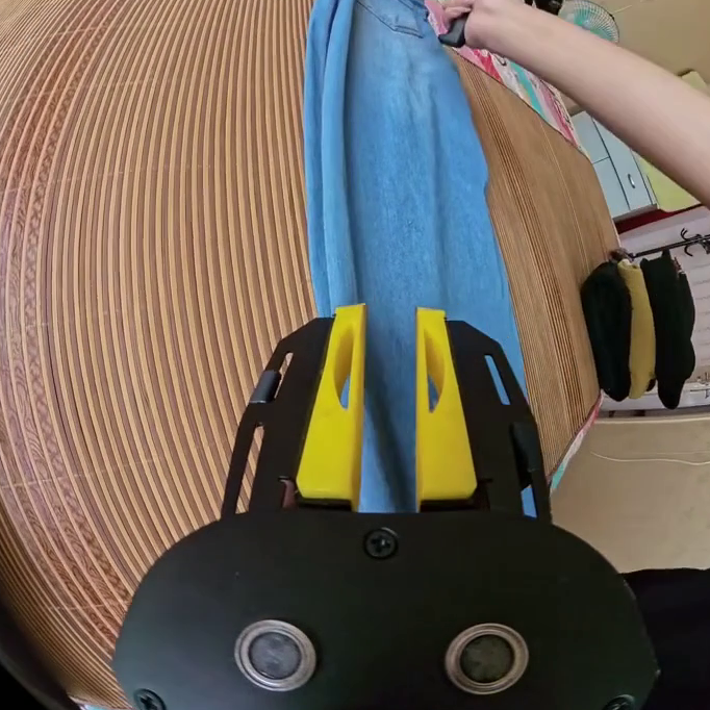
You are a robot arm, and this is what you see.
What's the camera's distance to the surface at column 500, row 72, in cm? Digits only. 49.4
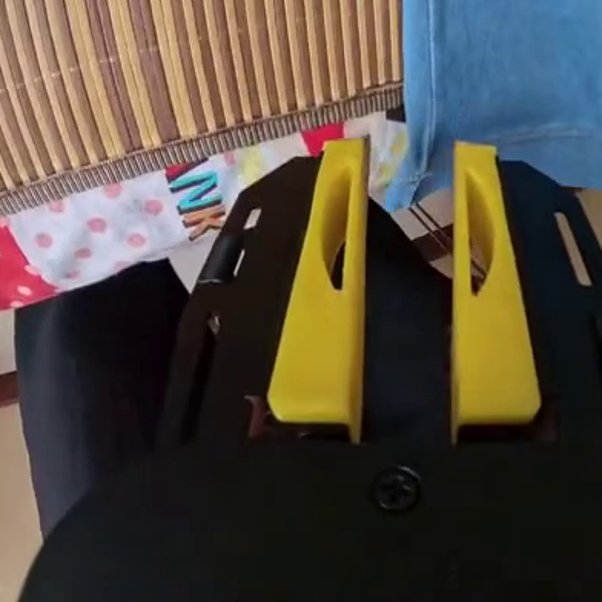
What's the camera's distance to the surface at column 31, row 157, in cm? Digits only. 23.6
